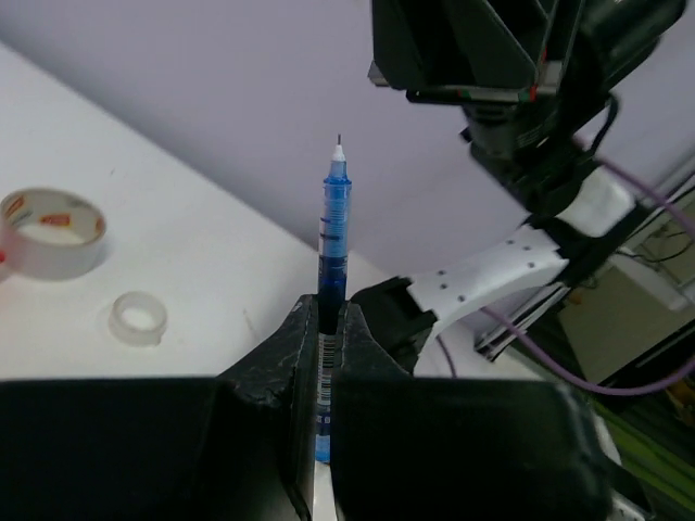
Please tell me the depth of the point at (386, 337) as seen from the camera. 40.0 cm
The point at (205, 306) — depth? 48.6 cm
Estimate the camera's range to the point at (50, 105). 59.8 cm
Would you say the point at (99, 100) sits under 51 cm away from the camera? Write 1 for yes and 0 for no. 0
